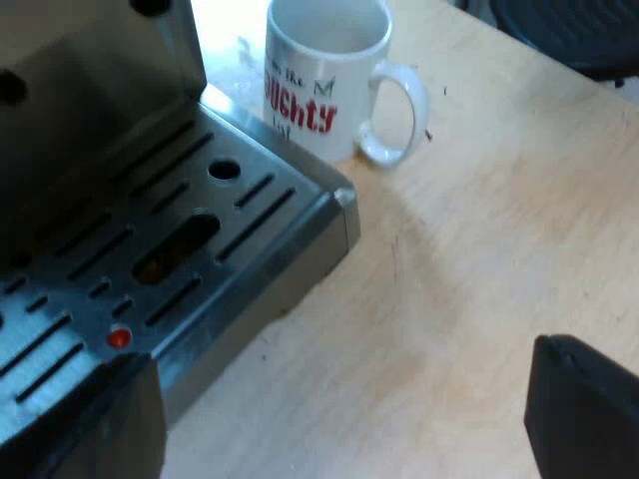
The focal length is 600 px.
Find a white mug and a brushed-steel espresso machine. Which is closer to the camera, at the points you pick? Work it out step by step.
White mug: at (329, 99), depth ≈ 38.6 cm
Brushed-steel espresso machine: at (165, 230), depth ≈ 32.2 cm
Compare the depths: 32.2 < 38.6
Closer to the camera: brushed-steel espresso machine
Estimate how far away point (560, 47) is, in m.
0.864
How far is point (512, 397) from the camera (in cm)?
35.6
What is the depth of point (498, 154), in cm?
47.0
